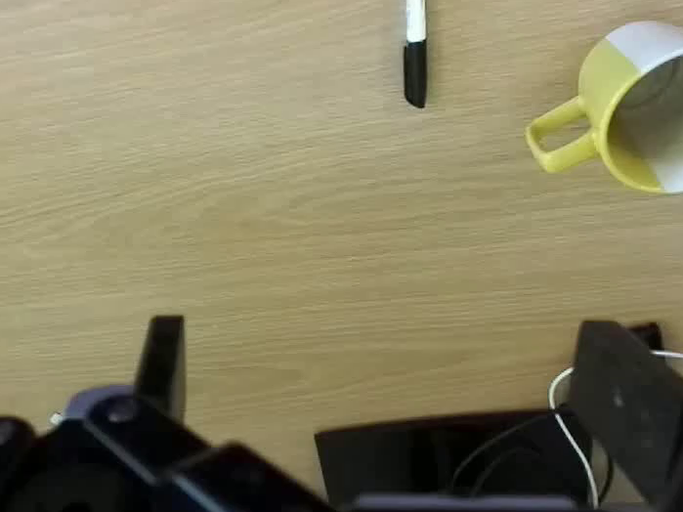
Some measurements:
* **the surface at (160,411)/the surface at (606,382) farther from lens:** the surface at (606,382)
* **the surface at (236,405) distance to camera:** 756 millimeters
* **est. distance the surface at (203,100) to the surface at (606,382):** 462 millimeters
